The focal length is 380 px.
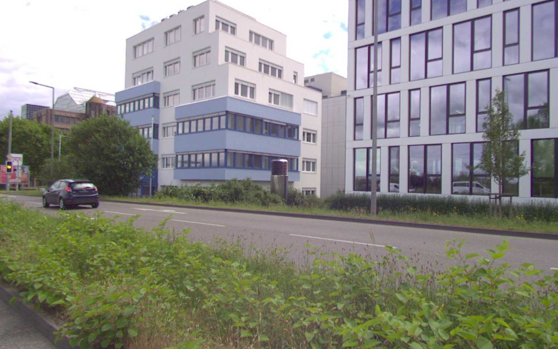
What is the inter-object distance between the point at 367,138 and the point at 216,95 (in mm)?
19336

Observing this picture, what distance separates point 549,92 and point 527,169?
3908 mm

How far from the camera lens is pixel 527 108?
19538 millimetres

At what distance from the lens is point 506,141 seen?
53.8 ft

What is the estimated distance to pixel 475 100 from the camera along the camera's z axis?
69.4 feet

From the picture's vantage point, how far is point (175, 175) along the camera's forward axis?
42370 mm

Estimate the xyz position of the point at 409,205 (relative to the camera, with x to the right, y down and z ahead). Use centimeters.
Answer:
(787, 181, 2249)

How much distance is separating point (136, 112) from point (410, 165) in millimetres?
37252

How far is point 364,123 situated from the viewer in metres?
25.9

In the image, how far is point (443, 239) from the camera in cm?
895

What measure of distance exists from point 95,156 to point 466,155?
26.8m

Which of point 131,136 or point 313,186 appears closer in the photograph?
point 131,136

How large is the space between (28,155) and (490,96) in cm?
7897

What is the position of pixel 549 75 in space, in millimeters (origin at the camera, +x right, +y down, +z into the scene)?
(13831, -4888, 18731)

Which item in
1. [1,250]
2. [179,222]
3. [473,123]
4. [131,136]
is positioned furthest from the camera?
[131,136]

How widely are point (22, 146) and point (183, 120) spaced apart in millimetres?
48526

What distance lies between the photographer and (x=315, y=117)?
49004 mm

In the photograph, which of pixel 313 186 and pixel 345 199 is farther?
pixel 313 186

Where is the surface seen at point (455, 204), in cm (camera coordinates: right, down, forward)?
(983, 161, 2068)

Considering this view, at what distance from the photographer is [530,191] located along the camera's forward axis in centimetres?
1922

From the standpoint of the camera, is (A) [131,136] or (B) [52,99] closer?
(A) [131,136]

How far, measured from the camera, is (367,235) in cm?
982

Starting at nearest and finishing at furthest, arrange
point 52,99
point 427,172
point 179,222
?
1. point 179,222
2. point 427,172
3. point 52,99
